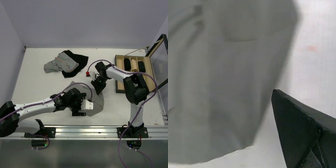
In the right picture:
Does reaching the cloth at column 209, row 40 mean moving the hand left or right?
Left
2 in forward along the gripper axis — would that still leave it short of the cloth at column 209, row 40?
Yes
